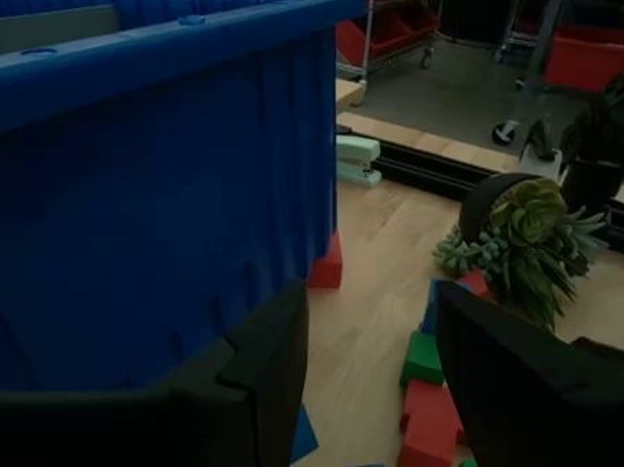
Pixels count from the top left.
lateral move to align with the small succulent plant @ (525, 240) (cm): right 15.4
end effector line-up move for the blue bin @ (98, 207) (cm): left 9.5, up 0.7
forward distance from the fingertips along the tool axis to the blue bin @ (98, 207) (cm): 5.4
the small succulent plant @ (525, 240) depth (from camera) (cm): 38.6
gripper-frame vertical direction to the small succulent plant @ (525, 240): down
